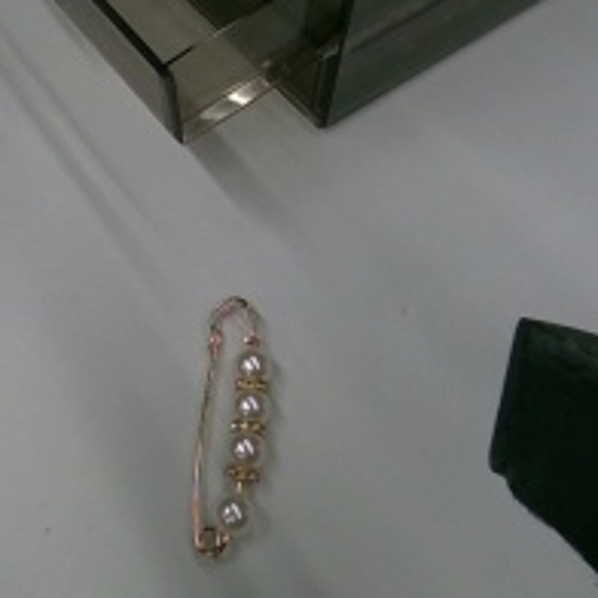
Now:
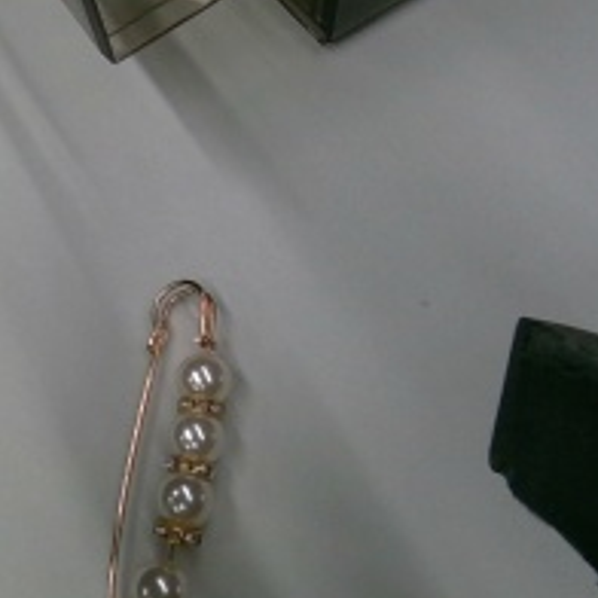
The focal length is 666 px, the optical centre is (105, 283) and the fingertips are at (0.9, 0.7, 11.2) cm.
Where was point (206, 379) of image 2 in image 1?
[255, 366]
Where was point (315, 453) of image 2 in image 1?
[337, 417]
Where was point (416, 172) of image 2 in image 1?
[397, 219]
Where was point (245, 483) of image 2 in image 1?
[287, 444]
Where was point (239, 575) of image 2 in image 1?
[289, 503]
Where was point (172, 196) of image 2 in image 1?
[216, 238]
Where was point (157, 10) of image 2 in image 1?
[212, 109]
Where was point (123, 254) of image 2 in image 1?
[182, 280]
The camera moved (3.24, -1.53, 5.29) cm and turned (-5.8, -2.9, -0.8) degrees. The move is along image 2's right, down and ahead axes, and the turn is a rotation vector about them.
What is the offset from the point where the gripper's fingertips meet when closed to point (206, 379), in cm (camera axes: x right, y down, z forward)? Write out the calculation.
Match in image 1: (255, 366)
Lens distortion: small
Corrected for the turn = (255, 366) rotated by (5.8, 2.9, 0.8) degrees = (289, 301)
Shift in x = 289 - 206 = 83 px
Pixels from centre = 289 - 105 = 184 px
Depth = (focal length * move right - pixels from centre * move ahead) / shift = (666 * 3.24 - 184 * 5.29) / 83 = (2157.84 - 973.36) / 83 = 1184.48 / 83 = 14.3 cm
Right of the camera = (x - centre x) * depth / focal length = (206 - 105) * 14.3 / 666 = 2.2 cm
Down from the camera = (y - centre y) * depth / focal length = (379 - 283) * 14.3 / 666 = 2.1 cm
From the fingertips = (right, down, depth) - fingertips = (2.2, 2.1, 14.3) - (0.9, 0.7, 11.2) = (1.3, 1.4, 3.1) cm
Would the fingertips close on that exact spot? no
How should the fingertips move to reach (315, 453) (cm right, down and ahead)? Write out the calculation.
Match in image 1: (337, 417)
Lens distortion: small
Corrected for the turn = (337, 417) rotated by (5.8, 2.9, 0.8) degrees = (370, 353)
Shift in y = 353 - 453 = -100 px
Pixels from centre = 353 - 283 = 70 px
Depth = (focal length * move down - pixels from centre * move ahead) / shift = (666 * (-1.53) - 70 * 5.29) / (-100) = (-1018.98 - 370.3) / (-100) = -1389.28 / (-100) = 13.9 cm
Right of the camera = (x - centre x) * depth / focal length = (315 - 105) * 13.9 / 666 = 4.4 cm
Down from the camera = (y - centre y) * depth / focal length = (453 - 283) * 13.9 / 666 = 3.5 cm
From the fingertips = (right, down, depth) - fingertips = (4.4, 3.5, 13.9) - (0.9, 0.7, 11.2) = (3.5, 2.8, 2.7) cm
Would the fingertips close on that exact spot? no
